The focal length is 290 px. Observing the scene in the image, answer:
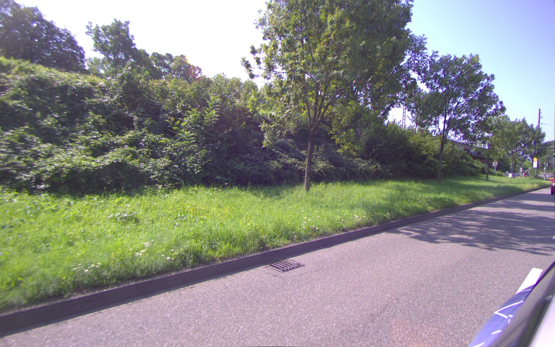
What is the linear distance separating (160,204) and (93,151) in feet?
14.5

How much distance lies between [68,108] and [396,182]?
1868 centimetres

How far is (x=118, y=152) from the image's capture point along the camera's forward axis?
8.83 metres

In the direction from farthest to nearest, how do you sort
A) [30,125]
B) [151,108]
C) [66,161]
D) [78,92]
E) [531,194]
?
[531,194] > [151,108] > [78,92] > [30,125] > [66,161]

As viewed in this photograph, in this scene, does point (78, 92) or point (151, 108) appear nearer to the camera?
point (78, 92)

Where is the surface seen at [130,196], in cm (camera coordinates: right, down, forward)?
(-411, 73, 823)

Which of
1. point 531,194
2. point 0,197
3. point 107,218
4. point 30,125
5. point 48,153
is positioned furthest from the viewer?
point 531,194

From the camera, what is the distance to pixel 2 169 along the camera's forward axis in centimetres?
745

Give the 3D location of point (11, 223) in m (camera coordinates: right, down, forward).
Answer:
(-4.43, 0.87, 4.84)

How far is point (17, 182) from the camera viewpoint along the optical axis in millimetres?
7347

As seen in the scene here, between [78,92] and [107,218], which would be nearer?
[107,218]

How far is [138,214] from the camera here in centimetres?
660

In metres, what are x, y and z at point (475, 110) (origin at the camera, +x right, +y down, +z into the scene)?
(15.17, -4.33, 21.63)

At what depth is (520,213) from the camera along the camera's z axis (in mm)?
9904

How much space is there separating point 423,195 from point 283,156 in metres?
7.02

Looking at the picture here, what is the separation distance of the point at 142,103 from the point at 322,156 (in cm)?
1028

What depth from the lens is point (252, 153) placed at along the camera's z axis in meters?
15.8

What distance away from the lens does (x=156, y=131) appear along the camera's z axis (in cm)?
1266

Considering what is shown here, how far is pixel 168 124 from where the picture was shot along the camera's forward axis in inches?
539

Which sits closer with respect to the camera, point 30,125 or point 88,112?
point 30,125

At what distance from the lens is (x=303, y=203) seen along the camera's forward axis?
31.9 feet

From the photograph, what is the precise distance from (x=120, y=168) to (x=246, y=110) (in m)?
11.2

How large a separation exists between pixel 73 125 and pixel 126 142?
90.9 inches
